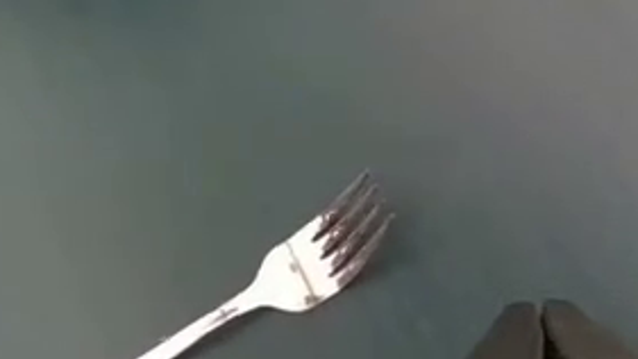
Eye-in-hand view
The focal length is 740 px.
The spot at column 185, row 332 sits 11.3 inches from the camera.
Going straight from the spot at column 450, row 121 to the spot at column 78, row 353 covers 6.8 inches.
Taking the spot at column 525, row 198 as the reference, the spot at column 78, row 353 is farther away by 2.8 inches.
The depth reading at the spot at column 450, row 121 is 10.0 inches.
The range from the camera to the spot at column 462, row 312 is 9.4 inches.
